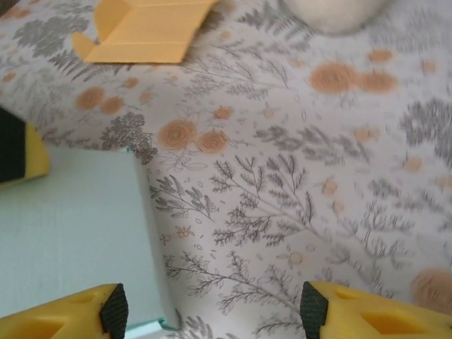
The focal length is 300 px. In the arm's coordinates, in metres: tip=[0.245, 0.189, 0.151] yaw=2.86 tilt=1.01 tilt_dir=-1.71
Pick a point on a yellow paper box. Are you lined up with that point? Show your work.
Yellow paper box: pixel (140, 30)
Spot straight below the gripper: (255, 334)
Gap right in the picture ≈ -0.126 m
Gap up in the picture ≈ 0.390 m
Picture right, in the arm's axes = (cos(yaw), sin(yaw)) = (cos(2.86), sin(2.86)) = (-0.961, 0.278)
Picture up, in the arm's axes = (-sin(yaw), cos(yaw)) = (-0.278, -0.961)
Move = gap right * picture right + gap up * picture up = -0.126 * (-0.961, 0.278) + 0.390 * (-0.278, -0.961) = (0.013, -0.410) m
Target = tip + move = (0.245, 0.189) + (0.013, -0.410) = (0.258, -0.221) m
Distance to move = sqrt(0.013^2 + (-0.410)^2) = 0.410 m
Lined up (within 0.02 m)? 0.410 >= 0.02, so no
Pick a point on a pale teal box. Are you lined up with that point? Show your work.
Pale teal box: pixel (53, 236)
Spot straight below the gripper: (255, 334)
Gap right in the picture ≈ -0.115 m
Gap up in the picture ≈ 0.053 m
Picture right, in the arm's axes = (cos(yaw), sin(yaw)) = (cos(2.86), sin(2.86)) = (-0.961, 0.278)
Picture up, in the arm's axes = (-sin(yaw), cos(yaw)) = (-0.278, -0.961)
Move = gap right * picture right + gap up * picture up = -0.115 * (-0.961, 0.278) + 0.053 * (-0.278, -0.961) = (0.096, -0.083) m
Target = tip + move = (0.245, 0.189) + (0.096, -0.083) = (0.341, 0.106) m
Distance to move = sqrt(0.096^2 + (-0.083)^2) = 0.127 m
Lined up (within 0.02 m)? 0.127 >= 0.02, so no
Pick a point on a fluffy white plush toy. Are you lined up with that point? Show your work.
Fluffy white plush toy: pixel (331, 17)
Spot straight below the gripper: (255, 334)
Gap right in the picture ≈ 0.108 m
Gap up in the picture ≈ 0.283 m
Picture right, in the arm's axes = (cos(yaw), sin(yaw)) = (cos(2.86), sin(2.86)) = (-0.961, 0.278)
Picture up, in the arm's axes = (-sin(yaw), cos(yaw)) = (-0.278, -0.961)
Move = gap right * picture right + gap up * picture up = 0.108 * (-0.961, 0.278) + 0.283 * (-0.278, -0.961) = (-0.182, -0.242) m
Target = tip + move = (0.245, 0.189) + (-0.182, -0.242) = (0.063, -0.053) m
Distance to move = sqrt((-0.182)^2 + (-0.242)^2) = 0.303 m
Lined up (within 0.02 m)? 0.303 >= 0.02, so no
